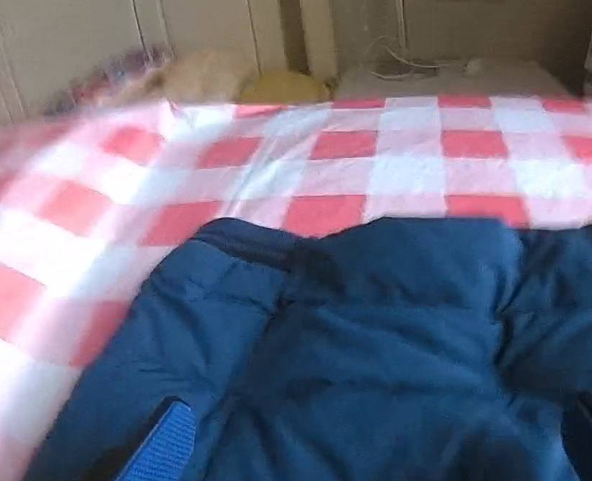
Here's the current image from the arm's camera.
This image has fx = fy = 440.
In terms of distance to the camera, between the surface at (442, 422) and the surface at (414, 177) the larger belongs to the surface at (414, 177).
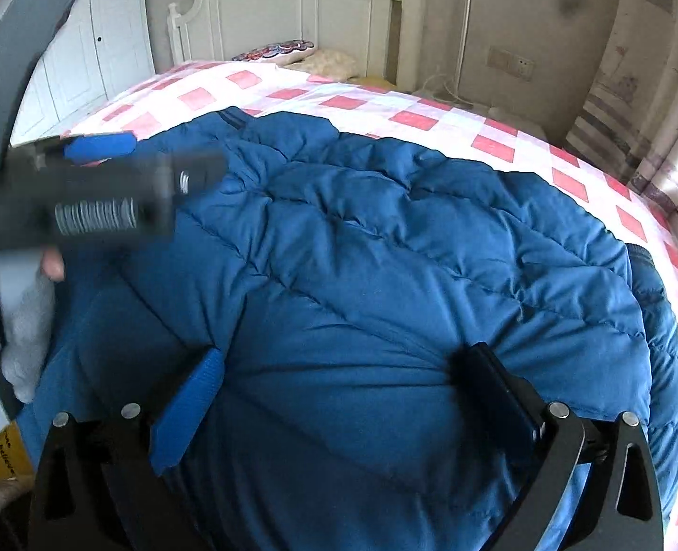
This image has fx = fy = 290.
In terms of distance to the camera, between the surface at (283, 315) and the surface at (124, 258) the larger belongs to the surface at (124, 258).
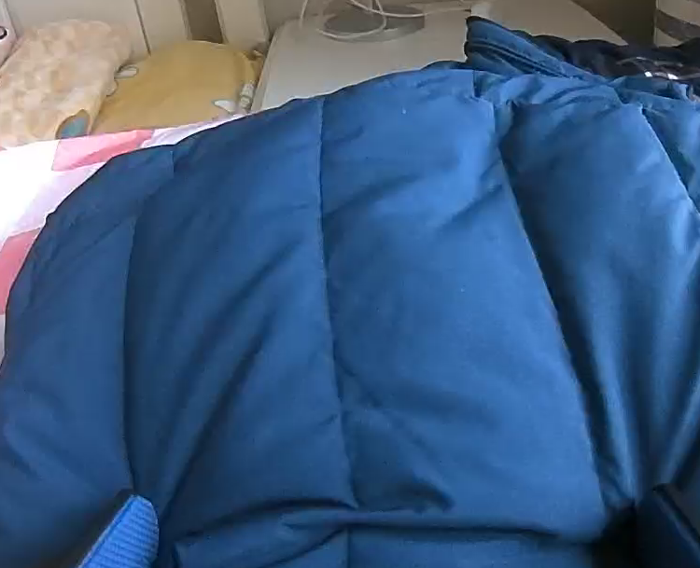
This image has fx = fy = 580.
In terms of distance to the camera, between the surface at (260, 96) and the surface at (492, 399) the larger belongs to the surface at (260, 96).
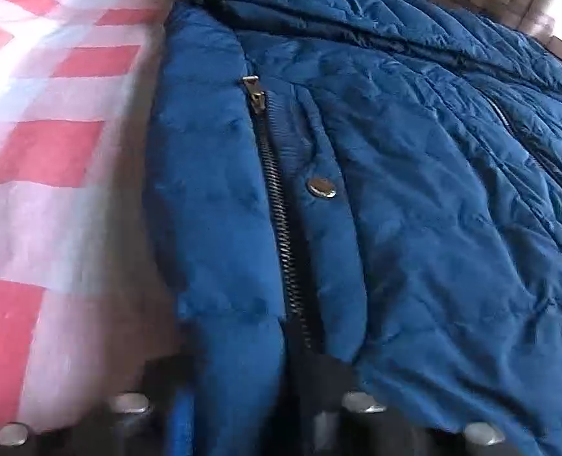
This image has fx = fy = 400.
In terms of distance to the camera, between the surface at (505, 56) and the surface at (356, 295) the larger belongs to the surface at (505, 56).
